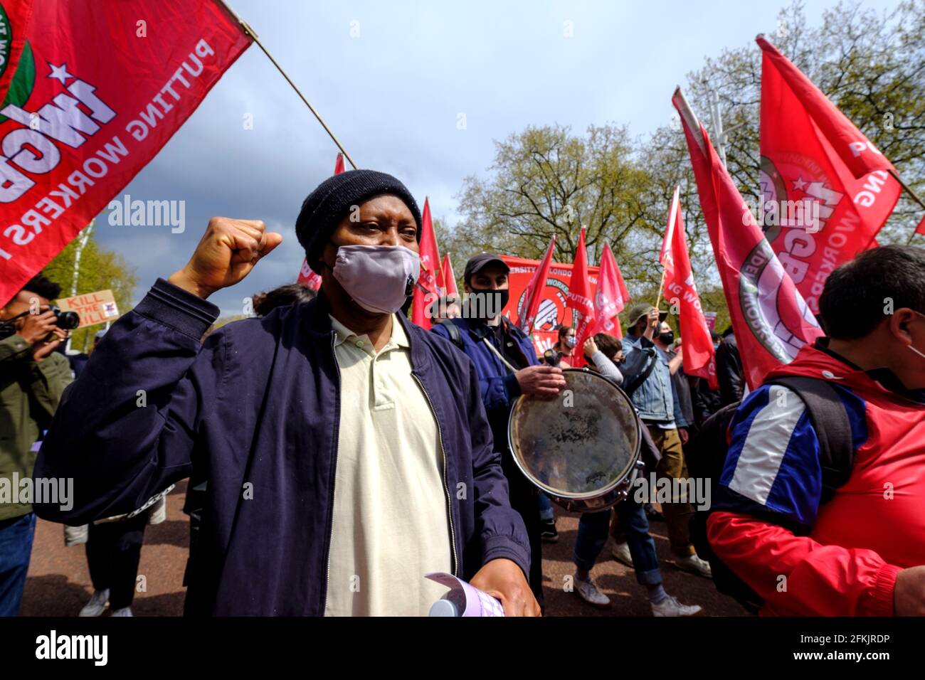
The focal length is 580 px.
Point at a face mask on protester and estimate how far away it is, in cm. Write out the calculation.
Location: (378, 274)
Edges: (334, 267), (415, 282)
Span in the image = √((415 - 334)² + (282 - 267)²) = 82 px
Physical span ≈ 15.0 cm
Distance from the camera = focal length × physical span / span in the image = 580 × 15.0 / 82 = 106.1 cm
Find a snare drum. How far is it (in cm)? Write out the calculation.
Location: (578, 442)
Edges: (552, 400), (615, 503)
Span in the image = √((615 - 552)² + (503 - 400)²) = 121 px
Physical span ≈ 35.7 cm
Distance from the camera = focal length × physical span / span in the image = 580 × 35.7 / 121 = 171.1 cm
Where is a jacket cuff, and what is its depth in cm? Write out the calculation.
Location: (178, 309)
Edges: (144, 297), (213, 322)
Span in the image = √((213 - 144)² + (322 - 297)²) = 73 px
Physical span ≈ 10.9 cm
Distance from the camera = focal length × physical span / span in the image = 580 × 10.9 / 73 = 86.6 cm
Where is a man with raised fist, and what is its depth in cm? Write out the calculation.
Location: (302, 425)
Edges: (121, 319), (536, 603)
Span in the image = √((536 - 121)² + (603 - 319)²) = 503 px
Physical span ≈ 80.9 cm
Distance from the camera = focal length × physical span / span in the image = 580 × 80.9 / 503 = 93.3 cm
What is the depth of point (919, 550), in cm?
99.2
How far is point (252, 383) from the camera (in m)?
0.933
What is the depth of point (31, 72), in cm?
131.7
